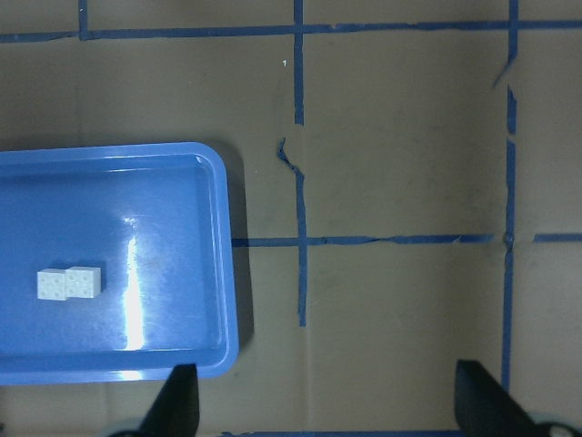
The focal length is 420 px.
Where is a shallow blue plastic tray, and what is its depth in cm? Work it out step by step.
Position in the image: (138, 213)
Opposite edges: (110, 146), (119, 379)
Span in the image = sqrt((119 - 110)^2 + (379 - 146)^2) = 233 px
True span ≈ 26.2 cm
Depth = focal length * true span / span in the image = 420 * 26.2 / 233 = 47.2 cm
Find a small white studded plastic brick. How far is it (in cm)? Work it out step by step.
Position in the image: (84, 279)
Opposite edges: (83, 267), (83, 297)
Span in the image = 297 - 267 = 30 px
True span ≈ 3.5 cm
Depth = focal length * true span / span in the image = 420 * 3.5 / 30 = 49.0 cm
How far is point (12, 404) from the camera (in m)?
0.522
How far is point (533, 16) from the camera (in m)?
0.461
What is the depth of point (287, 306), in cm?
49.8
